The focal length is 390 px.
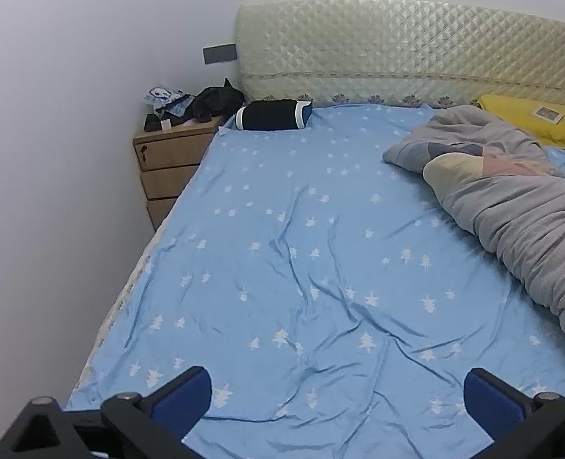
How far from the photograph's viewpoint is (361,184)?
43.23 inches

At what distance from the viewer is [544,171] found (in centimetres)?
84.1

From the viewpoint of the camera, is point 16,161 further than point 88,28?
No

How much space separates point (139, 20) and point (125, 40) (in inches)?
6.46

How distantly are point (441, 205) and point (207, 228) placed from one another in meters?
0.61

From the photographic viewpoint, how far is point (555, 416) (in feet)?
0.22

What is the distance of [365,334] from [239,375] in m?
0.23

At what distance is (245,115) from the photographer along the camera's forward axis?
1568 millimetres

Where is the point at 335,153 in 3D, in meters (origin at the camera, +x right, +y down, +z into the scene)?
(0.173, -0.257, 1.292)

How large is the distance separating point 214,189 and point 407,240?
1.987 ft

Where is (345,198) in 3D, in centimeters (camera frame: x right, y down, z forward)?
(16.7, -8.4, 104.4)

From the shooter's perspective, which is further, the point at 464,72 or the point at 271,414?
the point at 464,72

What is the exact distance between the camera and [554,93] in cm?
143.6

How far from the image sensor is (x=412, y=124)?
145.2cm

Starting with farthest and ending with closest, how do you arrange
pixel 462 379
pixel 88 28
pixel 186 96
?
pixel 186 96, pixel 88 28, pixel 462 379

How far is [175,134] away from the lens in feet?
5.23

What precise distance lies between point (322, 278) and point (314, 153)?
0.63 m

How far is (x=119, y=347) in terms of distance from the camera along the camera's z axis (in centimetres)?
69.8

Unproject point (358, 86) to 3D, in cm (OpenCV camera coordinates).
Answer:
(32.1, -64.7, 165.5)

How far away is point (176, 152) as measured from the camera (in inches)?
64.47

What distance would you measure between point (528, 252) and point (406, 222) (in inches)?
13.35

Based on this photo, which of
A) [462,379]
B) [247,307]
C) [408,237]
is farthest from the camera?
[408,237]

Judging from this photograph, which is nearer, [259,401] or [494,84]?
[259,401]
